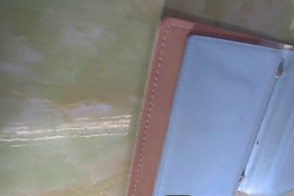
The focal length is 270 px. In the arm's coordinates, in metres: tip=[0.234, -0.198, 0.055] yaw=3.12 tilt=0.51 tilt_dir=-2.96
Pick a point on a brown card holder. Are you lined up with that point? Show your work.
Brown card holder: at (229, 122)
Going straight down, the gripper lands at: (136, 140)
Offset right in the image ~ 0.049 m
Offset up in the image ~ 0.002 m
Image right, in the arm's axes = (cos(yaw), sin(yaw)) = (cos(3.12), sin(3.12)) = (-1.000, 0.022)
Image up, in the arm's axes = (-sin(yaw), cos(yaw)) = (-0.022, -1.000)
Move = offset right * image right + offset up * image up = 0.049 * (-1.000, 0.022) + 0.002 * (-0.022, -1.000) = (-0.049, -0.001) m
Target = tip + move = (0.234, -0.198) + (-0.049, -0.001) = (0.185, -0.199) m
Length of the move = sqrt((-0.049)**2 + (-0.001)**2) = 0.049 m
Lined up (within 0.02 m)? 0.049 >= 0.02, so no
